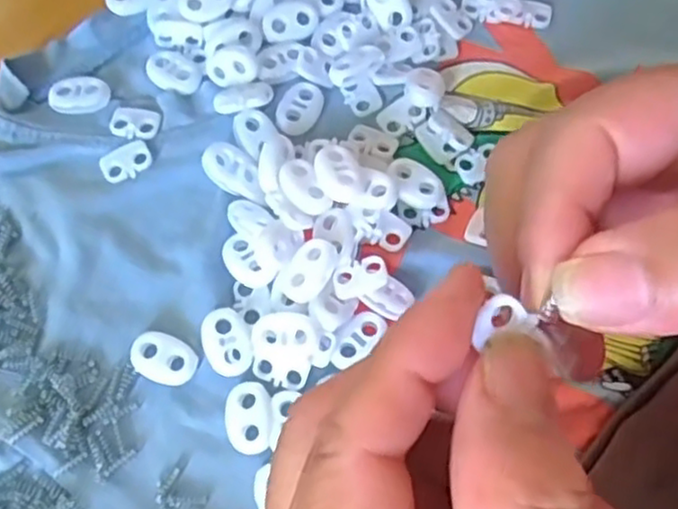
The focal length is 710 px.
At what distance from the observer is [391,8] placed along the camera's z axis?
11.06 inches

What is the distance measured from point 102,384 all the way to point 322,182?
0.324 ft

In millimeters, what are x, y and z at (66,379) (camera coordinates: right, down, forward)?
(-89, 41, 233)

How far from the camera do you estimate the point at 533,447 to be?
12.2 cm

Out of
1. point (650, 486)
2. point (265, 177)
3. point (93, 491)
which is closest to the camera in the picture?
point (650, 486)

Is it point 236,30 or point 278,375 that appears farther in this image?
point 236,30

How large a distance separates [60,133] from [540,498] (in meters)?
0.219

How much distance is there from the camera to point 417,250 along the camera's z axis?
248 mm

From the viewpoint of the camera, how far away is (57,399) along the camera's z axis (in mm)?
230

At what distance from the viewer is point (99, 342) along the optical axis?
0.239m

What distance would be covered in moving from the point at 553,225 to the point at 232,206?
5.39 inches

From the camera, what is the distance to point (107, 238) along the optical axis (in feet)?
0.824

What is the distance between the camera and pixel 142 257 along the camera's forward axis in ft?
0.821

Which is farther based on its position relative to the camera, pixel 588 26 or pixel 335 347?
pixel 588 26

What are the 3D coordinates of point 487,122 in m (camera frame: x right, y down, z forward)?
(0.056, -0.050, 0.269)

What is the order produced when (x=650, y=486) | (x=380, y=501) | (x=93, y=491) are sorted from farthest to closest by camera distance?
(x=93, y=491) > (x=650, y=486) > (x=380, y=501)

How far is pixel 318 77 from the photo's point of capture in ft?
0.894

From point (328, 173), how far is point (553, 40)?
0.385 ft

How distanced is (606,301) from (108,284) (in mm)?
172

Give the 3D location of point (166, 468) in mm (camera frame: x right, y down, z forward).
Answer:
(-54, 67, 225)

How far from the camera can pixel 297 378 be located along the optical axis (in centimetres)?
23.3

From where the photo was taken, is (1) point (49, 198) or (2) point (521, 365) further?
(1) point (49, 198)

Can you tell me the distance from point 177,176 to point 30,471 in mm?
110
